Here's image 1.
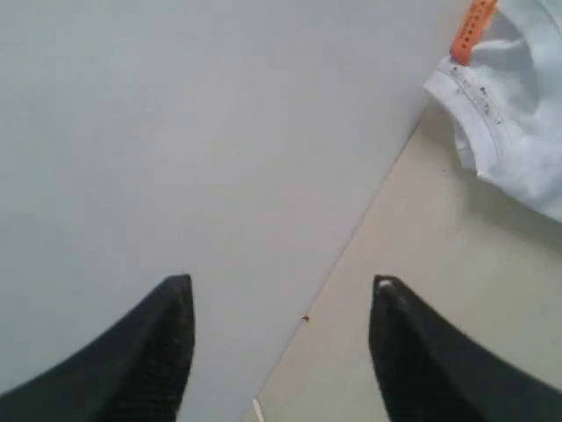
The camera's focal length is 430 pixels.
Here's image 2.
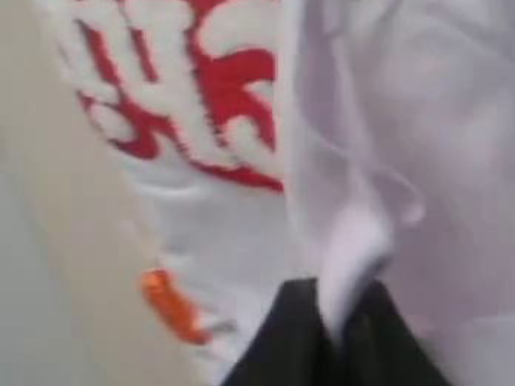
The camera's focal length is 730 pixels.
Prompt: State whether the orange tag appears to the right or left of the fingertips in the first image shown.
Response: right

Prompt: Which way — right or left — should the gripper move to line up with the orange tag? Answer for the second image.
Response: left

